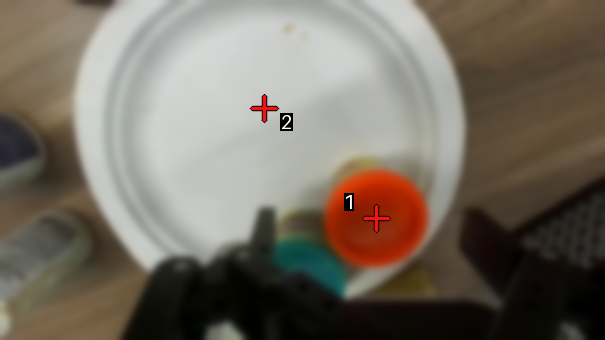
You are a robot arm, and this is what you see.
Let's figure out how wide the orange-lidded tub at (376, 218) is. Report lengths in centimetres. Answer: 5.0 cm
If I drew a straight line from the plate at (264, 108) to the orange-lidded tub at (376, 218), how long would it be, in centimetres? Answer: 9.1 cm
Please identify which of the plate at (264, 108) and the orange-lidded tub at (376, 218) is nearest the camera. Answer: the orange-lidded tub
